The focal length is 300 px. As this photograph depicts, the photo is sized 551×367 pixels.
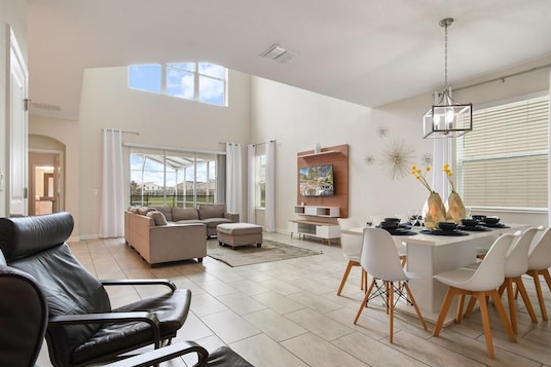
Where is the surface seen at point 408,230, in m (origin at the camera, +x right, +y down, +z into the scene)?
(1.23, 0.44, 2.67)

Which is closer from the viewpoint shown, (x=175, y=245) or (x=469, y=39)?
(x=469, y=39)

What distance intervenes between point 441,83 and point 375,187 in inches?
85.1

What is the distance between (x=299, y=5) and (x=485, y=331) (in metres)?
3.00

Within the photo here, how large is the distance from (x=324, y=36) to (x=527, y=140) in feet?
10.2

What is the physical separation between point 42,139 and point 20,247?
6.75 metres

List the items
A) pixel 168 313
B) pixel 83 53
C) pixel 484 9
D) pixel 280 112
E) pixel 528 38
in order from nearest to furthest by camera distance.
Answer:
pixel 168 313 < pixel 484 9 < pixel 528 38 < pixel 83 53 < pixel 280 112

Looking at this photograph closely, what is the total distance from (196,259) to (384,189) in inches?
143

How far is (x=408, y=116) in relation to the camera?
513 centimetres

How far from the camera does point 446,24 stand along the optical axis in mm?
2837

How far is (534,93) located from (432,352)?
3685 millimetres

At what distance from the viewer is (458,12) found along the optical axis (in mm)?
2694

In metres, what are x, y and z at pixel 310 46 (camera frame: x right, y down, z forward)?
(0.41, -1.57, 3.42)

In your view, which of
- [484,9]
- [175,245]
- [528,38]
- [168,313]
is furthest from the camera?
[175,245]

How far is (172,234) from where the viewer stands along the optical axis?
4640 millimetres

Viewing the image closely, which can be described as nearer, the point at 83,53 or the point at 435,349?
the point at 435,349

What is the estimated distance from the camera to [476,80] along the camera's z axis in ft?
14.0

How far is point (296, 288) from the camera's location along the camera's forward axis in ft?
11.4

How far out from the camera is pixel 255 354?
2.08 meters

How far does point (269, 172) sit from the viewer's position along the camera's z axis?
8.64 meters

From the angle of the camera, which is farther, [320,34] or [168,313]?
[320,34]

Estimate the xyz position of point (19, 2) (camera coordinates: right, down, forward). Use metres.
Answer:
(-1.82, -1.29, 2.25)

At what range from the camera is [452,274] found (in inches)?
90.7
